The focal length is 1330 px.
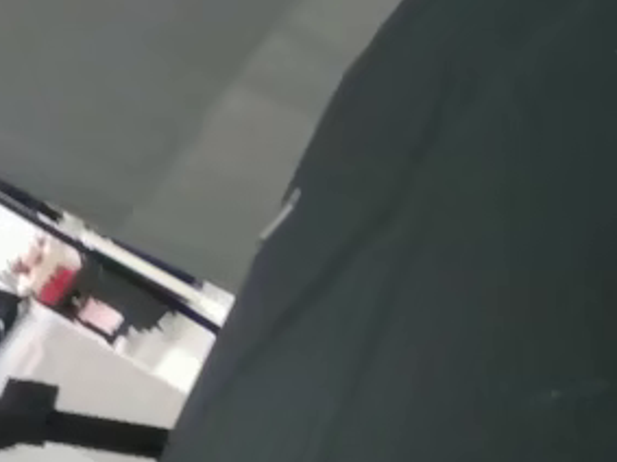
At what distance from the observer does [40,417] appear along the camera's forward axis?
750mm

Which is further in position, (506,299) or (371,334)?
(371,334)

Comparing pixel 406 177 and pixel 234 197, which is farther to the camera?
pixel 234 197

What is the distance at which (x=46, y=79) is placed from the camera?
2091mm

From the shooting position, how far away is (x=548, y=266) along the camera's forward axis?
1.178 feet

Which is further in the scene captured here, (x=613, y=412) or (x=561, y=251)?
(x=561, y=251)

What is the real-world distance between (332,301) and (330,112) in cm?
33.9

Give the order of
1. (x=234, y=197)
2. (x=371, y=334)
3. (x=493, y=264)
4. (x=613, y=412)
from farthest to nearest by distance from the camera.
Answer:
1. (x=234, y=197)
2. (x=371, y=334)
3. (x=493, y=264)
4. (x=613, y=412)

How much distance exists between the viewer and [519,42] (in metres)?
0.53

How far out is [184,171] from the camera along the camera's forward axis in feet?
7.26

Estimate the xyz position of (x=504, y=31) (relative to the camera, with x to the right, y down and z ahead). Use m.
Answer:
(0.083, -0.085, 0.563)

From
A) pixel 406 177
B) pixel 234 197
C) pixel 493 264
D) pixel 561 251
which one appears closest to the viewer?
pixel 561 251

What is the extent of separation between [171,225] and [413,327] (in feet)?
6.34

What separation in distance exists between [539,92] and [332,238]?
19.9 cm

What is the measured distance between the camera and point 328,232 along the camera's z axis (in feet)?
2.17

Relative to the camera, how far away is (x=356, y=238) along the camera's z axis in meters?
0.59

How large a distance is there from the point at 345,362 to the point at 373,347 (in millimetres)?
27

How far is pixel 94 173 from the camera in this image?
227.0 centimetres

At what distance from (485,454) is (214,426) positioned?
0.32 m

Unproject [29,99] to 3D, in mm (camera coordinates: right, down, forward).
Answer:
(-444, -211, 2144)

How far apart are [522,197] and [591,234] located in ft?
0.23

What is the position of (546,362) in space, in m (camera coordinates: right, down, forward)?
(0.058, 0.032, 0.323)

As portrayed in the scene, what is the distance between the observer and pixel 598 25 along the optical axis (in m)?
0.45
